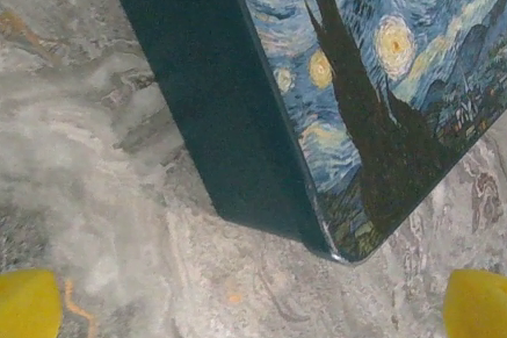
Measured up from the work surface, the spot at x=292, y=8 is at 7 cm.
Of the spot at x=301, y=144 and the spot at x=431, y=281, the spot at x=301, y=144 is higher.
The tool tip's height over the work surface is 10 cm.
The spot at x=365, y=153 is 7 cm above the work surface.
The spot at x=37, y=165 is 0 cm above the work surface.
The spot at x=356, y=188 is 7 cm above the work surface.
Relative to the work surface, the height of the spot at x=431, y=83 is 7 cm.
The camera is 17 cm above the work surface.
